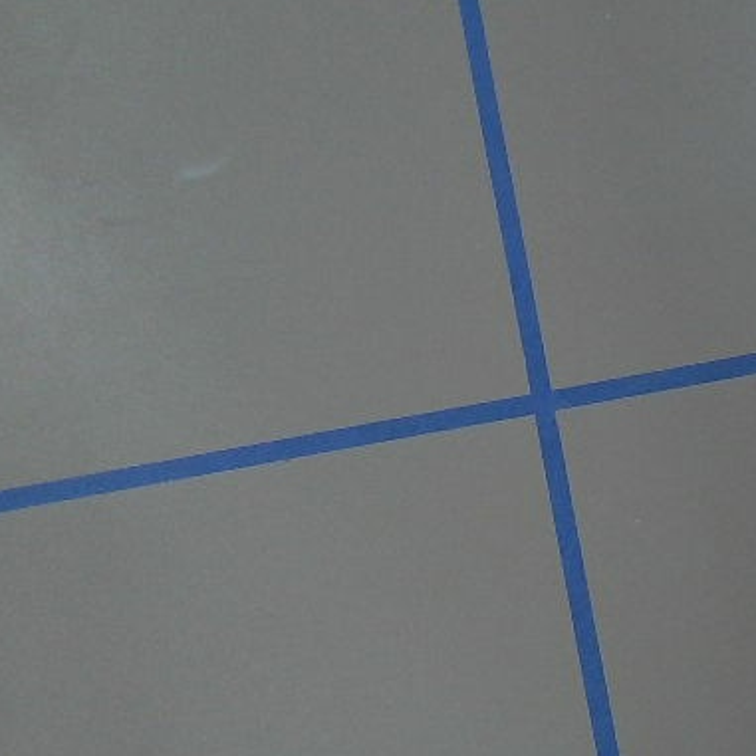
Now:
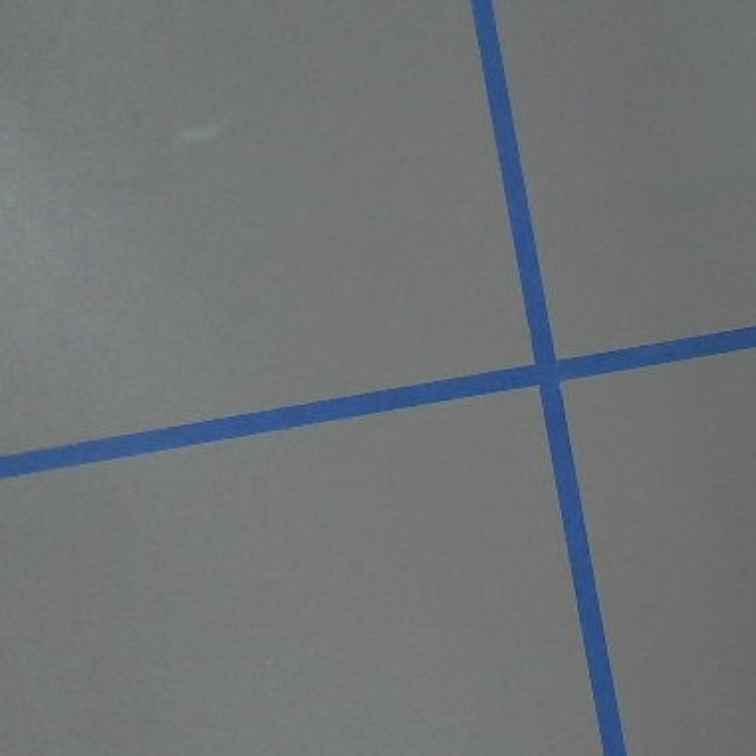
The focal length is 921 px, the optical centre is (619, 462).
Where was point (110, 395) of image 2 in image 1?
[112, 429]
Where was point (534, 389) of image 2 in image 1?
[530, 419]
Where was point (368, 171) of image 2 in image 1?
[365, 206]
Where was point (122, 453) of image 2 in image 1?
[124, 486]
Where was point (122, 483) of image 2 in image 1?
[124, 515]
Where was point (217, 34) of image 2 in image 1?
[216, 73]
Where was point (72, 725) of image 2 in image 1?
[76, 755]
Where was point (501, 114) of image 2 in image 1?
[495, 148]
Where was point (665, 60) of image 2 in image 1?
[656, 94]
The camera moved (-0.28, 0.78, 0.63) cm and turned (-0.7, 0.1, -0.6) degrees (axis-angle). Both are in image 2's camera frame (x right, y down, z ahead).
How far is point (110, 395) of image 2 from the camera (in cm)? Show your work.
Match in image 1: (112, 429)
Lens distortion: small
Corrected for the turn = (112, 429) rotated by (0.7, -0.1, 0.6) degrees = (110, 412)
Shift in y = 412 - 395 = 17 px
Pixels from centre = 412 - 462 = -50 px
Depth = (focal length * move down - pixels from centre * move ahead) / shift = (921 * 0.78 - (-50) * 0.63) / 17 = (718.38 - (-31.5)) / 17 = 749.88 / 17 = 44.1 cm
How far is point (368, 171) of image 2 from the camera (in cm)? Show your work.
Match in image 1: (365, 206)
Lens distortion: small
Corrected for the turn = (365, 206) rotated by (0.7, -0.1, 0.6) degrees = (365, 191)
Shift in y = 191 - 171 = 20 px
Pixels from centre = 191 - 462 = -271 px
Depth = (focal length * move down - pixels from centre * move ahead) / shift = (921 * 0.78 - (-271) * 0.63) / 20 = (718.38 - (-170.73)) / 20 = 889.11 / 20 = 44.5 cm
